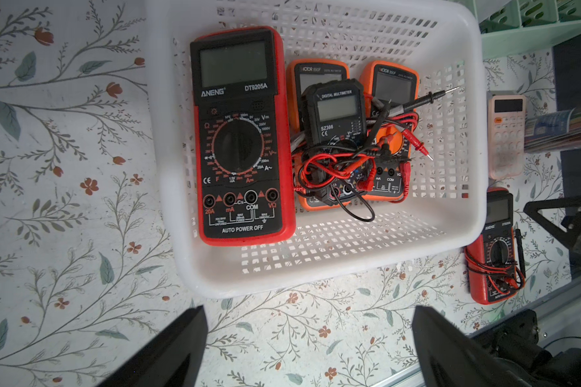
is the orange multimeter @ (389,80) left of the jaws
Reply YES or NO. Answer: NO.
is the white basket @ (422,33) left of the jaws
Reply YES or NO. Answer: NO.
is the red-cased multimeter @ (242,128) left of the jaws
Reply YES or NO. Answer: YES.
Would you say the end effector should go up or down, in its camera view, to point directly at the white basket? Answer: up
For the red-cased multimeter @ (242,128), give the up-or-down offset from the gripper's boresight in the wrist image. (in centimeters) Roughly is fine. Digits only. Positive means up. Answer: +5
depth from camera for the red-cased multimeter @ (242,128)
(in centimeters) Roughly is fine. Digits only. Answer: 20
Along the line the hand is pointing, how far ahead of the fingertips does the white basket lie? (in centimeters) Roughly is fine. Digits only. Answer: 26
